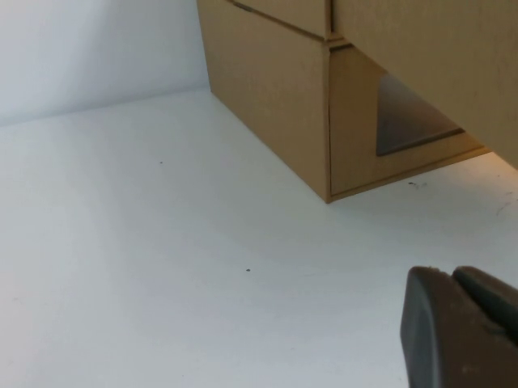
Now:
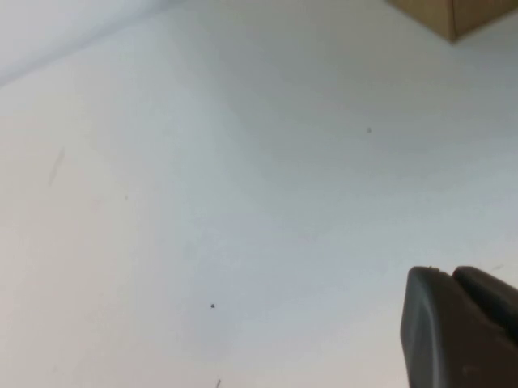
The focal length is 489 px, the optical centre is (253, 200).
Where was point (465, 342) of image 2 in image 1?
on the gripper
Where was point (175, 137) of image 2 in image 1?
[45, 245]
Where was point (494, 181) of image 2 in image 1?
[346, 337]
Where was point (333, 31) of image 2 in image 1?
[222, 168]
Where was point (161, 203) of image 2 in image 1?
[13, 319]
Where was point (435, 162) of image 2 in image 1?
[298, 311]
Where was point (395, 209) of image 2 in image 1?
[257, 356]
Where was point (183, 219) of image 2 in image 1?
[35, 341]
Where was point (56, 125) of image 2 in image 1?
out of view
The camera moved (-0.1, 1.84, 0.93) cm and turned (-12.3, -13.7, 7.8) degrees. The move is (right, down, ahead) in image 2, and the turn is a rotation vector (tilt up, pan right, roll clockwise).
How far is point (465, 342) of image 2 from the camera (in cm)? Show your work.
Same point in image 1: it moves with the camera, so can't triangulate
Depth ≈ 8.1 cm
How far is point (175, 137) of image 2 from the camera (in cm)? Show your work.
Same point in image 1: (45, 245)
Lens distortion: small
Without the rotation = (45, 245) rotated by (12.3, 13.7, -7.8) degrees = (173, 158)
Disparity in y = 158 − 137 = 21 px
Pixels from centre = 158 − 200 = -42 px
Depth = (focal length × move down − pixels from centre × move ahead) / disparity = (489 × 1.84 − (-42) × 0.93) / 21 = (899.76 − (-39.06)) / 21 = 938.82 / 21 = 44.7 cm
